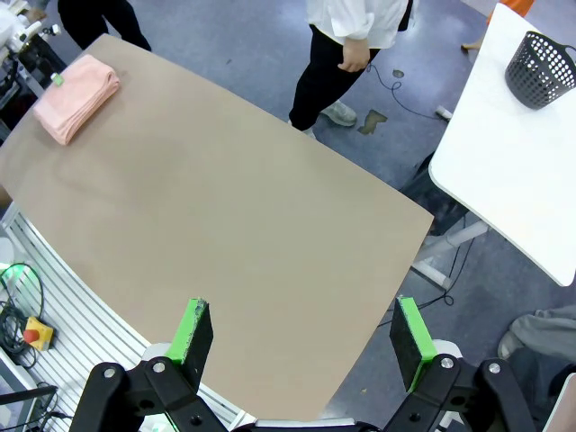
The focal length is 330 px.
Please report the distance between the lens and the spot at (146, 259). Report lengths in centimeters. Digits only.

67.0

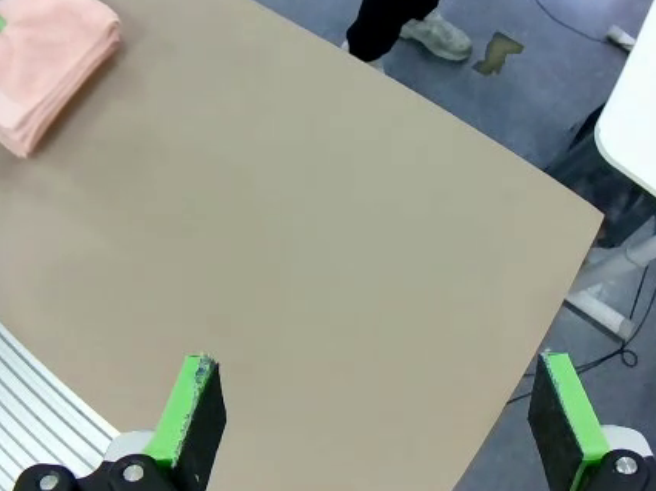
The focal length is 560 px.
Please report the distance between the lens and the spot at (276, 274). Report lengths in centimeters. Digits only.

69.2

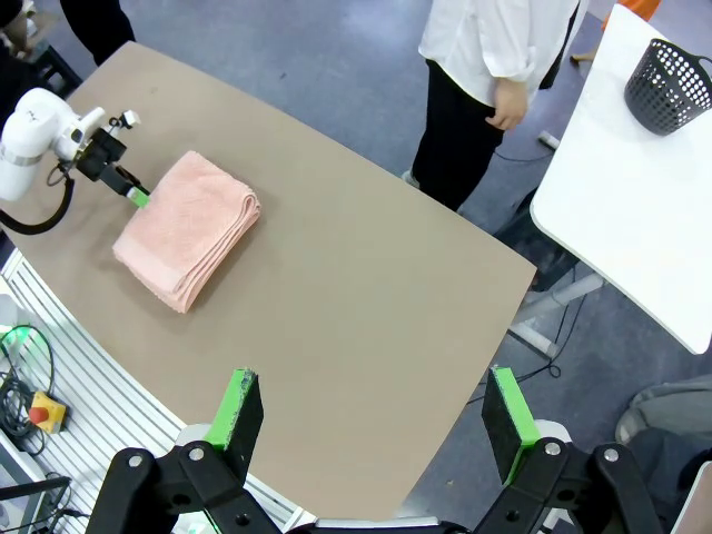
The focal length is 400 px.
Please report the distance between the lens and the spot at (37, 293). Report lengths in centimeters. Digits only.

80.4

